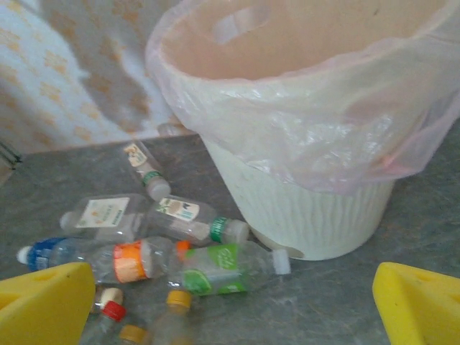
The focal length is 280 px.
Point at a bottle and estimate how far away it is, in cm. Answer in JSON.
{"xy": [185, 219], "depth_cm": 42.9}
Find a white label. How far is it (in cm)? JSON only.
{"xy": [103, 212], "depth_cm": 49.4}
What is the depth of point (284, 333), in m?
0.344
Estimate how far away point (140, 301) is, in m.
0.419
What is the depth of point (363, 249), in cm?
38.7
